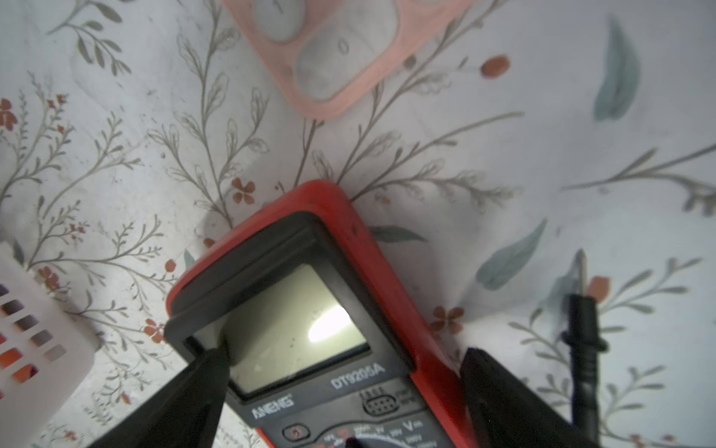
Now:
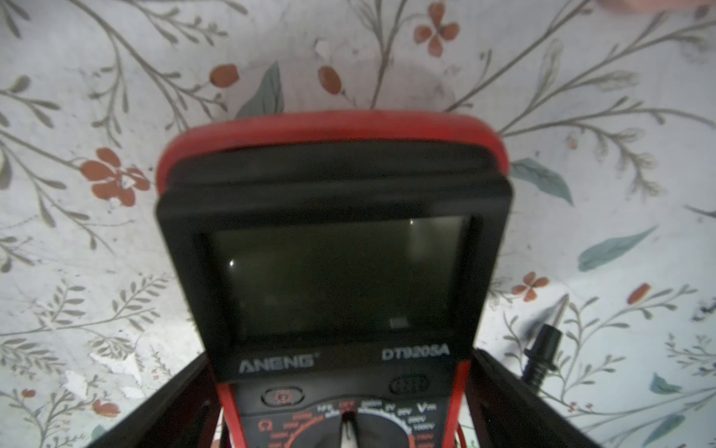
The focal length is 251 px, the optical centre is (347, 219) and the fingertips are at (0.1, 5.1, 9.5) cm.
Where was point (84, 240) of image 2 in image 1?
[160, 366]
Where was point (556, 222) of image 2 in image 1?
[423, 259]
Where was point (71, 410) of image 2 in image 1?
out of view
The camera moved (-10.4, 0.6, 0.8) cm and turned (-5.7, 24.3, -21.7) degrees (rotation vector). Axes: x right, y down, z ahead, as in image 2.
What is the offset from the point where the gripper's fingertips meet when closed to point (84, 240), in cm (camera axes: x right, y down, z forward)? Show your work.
In image 1: (160, 366)
Lens distortion: small
Without the rotation = (160, 366) rotated by (5.7, -24.3, 21.7) degrees = (-164, 268)
Shift in x = -164 - 84 = -248 px
Pixels from centre = -164 - 347 = -511 px
Depth = (focal length · move right - pixels from centre · move ahead) / shift = (251 · (-10.4) - (-511) · 0.8) / (-248) = (-2610.4 - (-408.8)) / (-248) = -2201.6 / (-248) = 8.9 cm
Right of the camera = (x - centre x) · depth / focal length = (84 - 347) · 8.9 / 251 = -9.3 cm
Down from the camera = (y - centre y) · depth / focal length = (240 - 219) · 8.9 / 251 = 0.7 cm
From the fingertips = (right, down, depth) - fingertips = (-9.3, 0.7, 8.9) - (0.1, 5.1, 9.5) = (-9.4, -4.4, -0.6) cm
Is that point where the fingertips would close? no
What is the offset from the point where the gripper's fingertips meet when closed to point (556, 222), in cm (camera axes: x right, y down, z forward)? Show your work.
In image 1: (423, 259)
Lens distortion: small
Without the rotation = (423, 259) rotated by (5.7, -24.3, 21.7) degrees = (302, 238)
Shift in x = 302 - 556 = -254 px
Pixels from centre = 302 - 347 = -45 px
Depth = (focal length · move right - pixels from centre · move ahead) / shift = (251 · (-10.4) - (-45) · 0.8) / (-254) = (-2610.4 - (-36)) / (-254) = -2574.4 / (-254) = 10.1 cm
Right of the camera = (x - centre x) · depth / focal length = (556 - 347) · 10.1 / 251 = 8.4 cm
Down from the camera = (y - centre y) · depth / focal length = (222 - 219) · 10.1 / 251 = 0.1 cm
From the fingertips = (right, down, depth) - fingertips = (8.4, 0.1, 10.1) - (0.1, 5.1, 9.5) = (8.3, -5.0, 0.6) cm
Is that point where the fingertips would close? no
